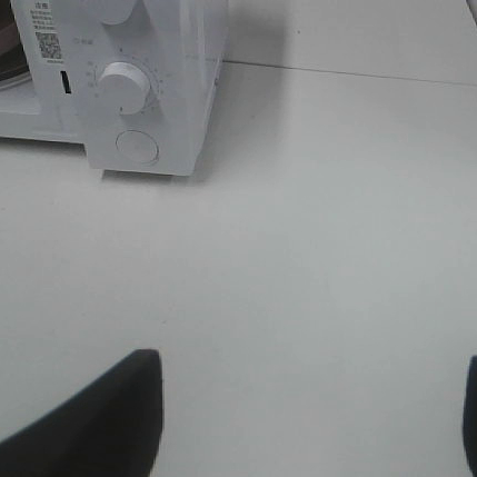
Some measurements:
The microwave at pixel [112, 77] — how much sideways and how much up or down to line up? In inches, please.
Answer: left: 6.0 and up: 1.8
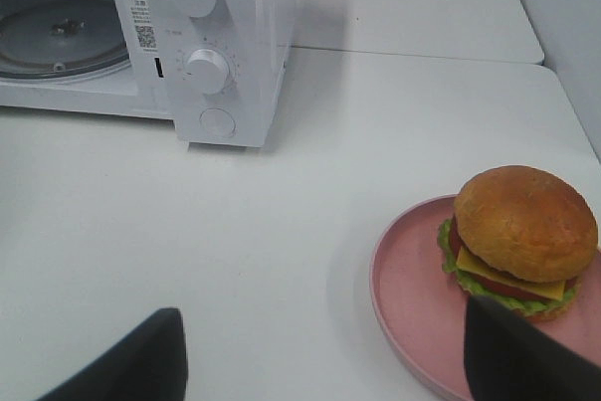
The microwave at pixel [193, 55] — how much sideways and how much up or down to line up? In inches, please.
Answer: left: 4.2 and up: 1.8
